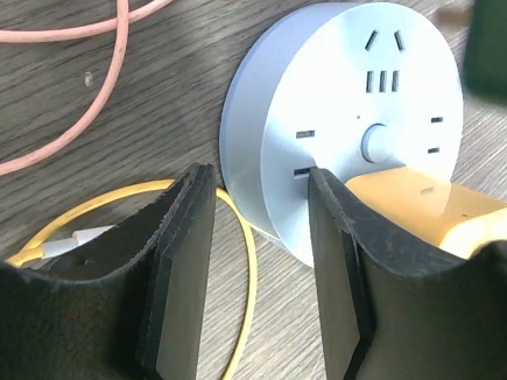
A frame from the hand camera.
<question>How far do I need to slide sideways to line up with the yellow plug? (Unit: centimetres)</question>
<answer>Best guess: 5.7 cm right.</answer>
